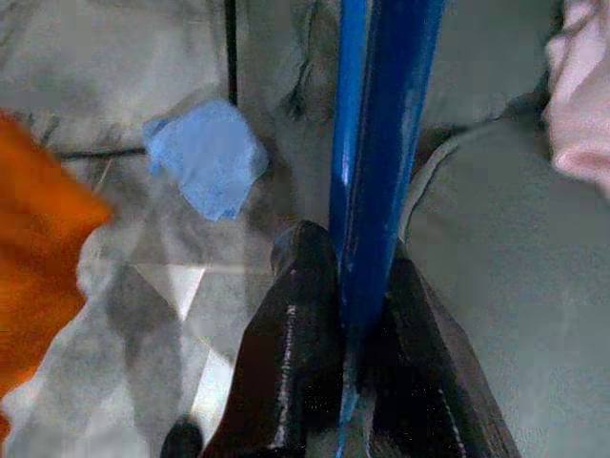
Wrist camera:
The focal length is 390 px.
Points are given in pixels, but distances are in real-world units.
what is distance between the spot at (58, 30) and the spot at (530, 65)
1.016 m
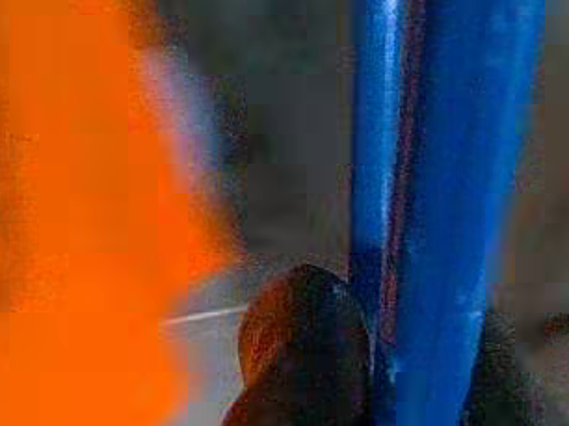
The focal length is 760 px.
what is distance between the spot at (430, 278) and the spot at (250, 207)
0.917 m
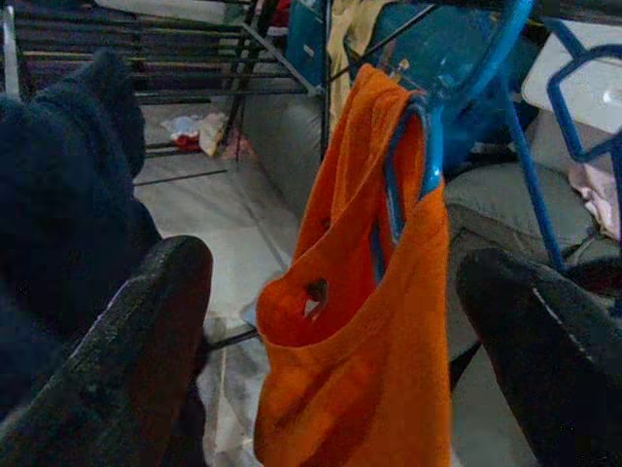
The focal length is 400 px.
what is distance between the spot at (293, 292) and the spot at (222, 360)
0.652 m
